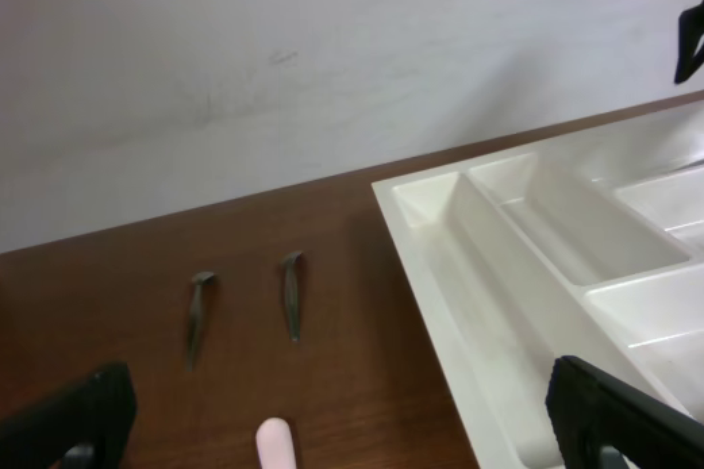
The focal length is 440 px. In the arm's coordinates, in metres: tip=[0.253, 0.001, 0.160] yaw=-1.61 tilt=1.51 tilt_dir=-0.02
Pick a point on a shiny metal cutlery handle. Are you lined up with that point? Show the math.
Shiny metal cutlery handle: pixel (291, 281)
Going straight down, the gripper lands: below the image
Offset right in the image ≈ -0.090 m
Offset up in the image ≈ 0.278 m
Image right, in the arm's axes = (cos(yaw), sin(yaw)) = (cos(-1.61), sin(-1.61)) = (-0.039, -0.999)
Image up, in the arm's axes = (-sin(yaw), cos(yaw)) = (0.999, -0.039)
Move = offset right · image right + offset up · image up = -0.090 · (-0.039, -0.999) + 0.278 · (0.999, -0.039) = (0.281, 0.079) m
New position = tip + move = (0.253, 0.001) + (0.281, 0.079) = (0.534, 0.080) m
Distance to move = √(0.281² + 0.079²) = 0.292 m
Lined up (within 0.02 m)? 0.292 ≥ 0.02, so no
